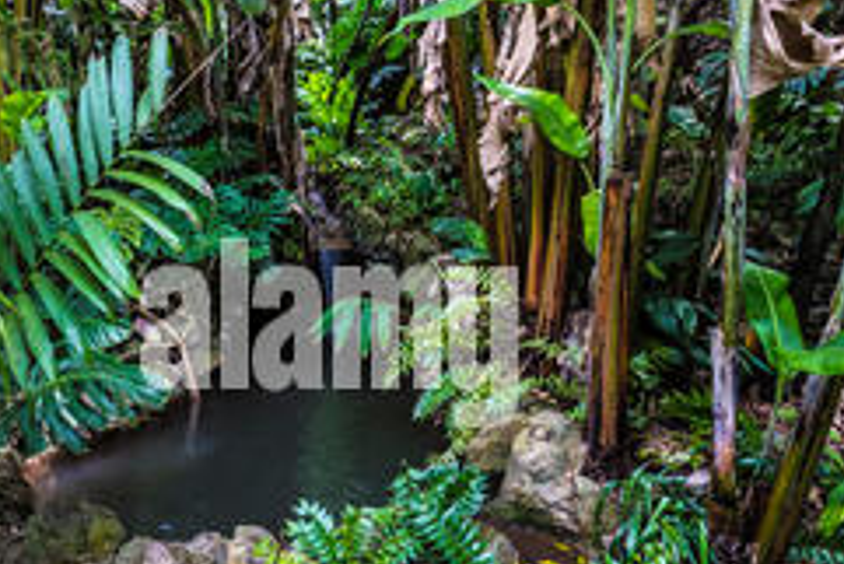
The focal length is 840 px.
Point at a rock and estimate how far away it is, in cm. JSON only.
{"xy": [551, 478], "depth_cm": 282.3}
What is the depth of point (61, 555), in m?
2.63
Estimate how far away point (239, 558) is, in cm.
261.9
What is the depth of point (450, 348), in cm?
357.0
